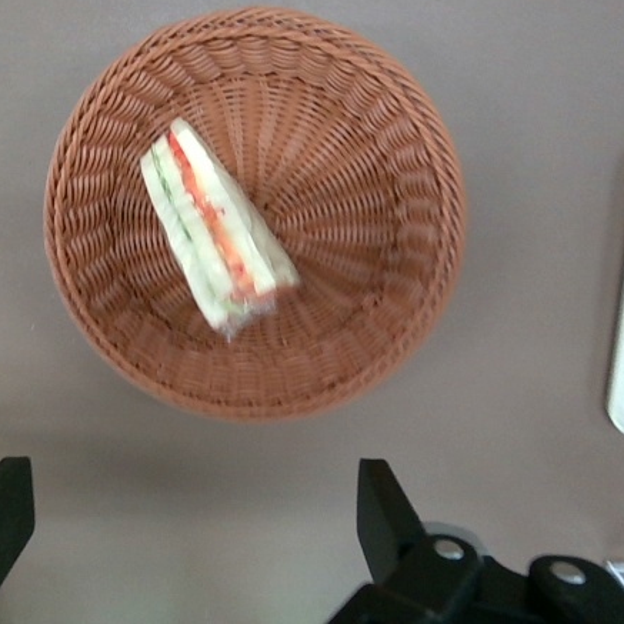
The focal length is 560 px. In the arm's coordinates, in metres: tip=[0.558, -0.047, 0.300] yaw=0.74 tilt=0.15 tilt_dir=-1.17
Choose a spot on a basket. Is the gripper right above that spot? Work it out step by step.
Basket: pixel (327, 132)
Spot straight below the gripper: (232, 290)
Offset right in the image ≈ 0.065 m
Offset up in the image ≈ 0.086 m
Image right, in the arm's axes = (cos(yaw), sin(yaw)) = (cos(0.74), sin(0.74)) = (0.738, 0.674)
Image up, in the arm's axes = (-sin(yaw), cos(yaw)) = (-0.674, 0.738)
Move = offset right × image right + offset up × image up = 0.065 × (0.738, 0.674) + 0.086 × (-0.674, 0.738) = (-0.010, 0.107) m
Goal = tip + move = (0.558, -0.047) + (-0.010, 0.107) = (0.548, 0.060) m
Distance to move = √((-0.010)² + 0.107²) = 0.107 m
Lined up (within 0.02 m)? 0.107 ≥ 0.02, so no
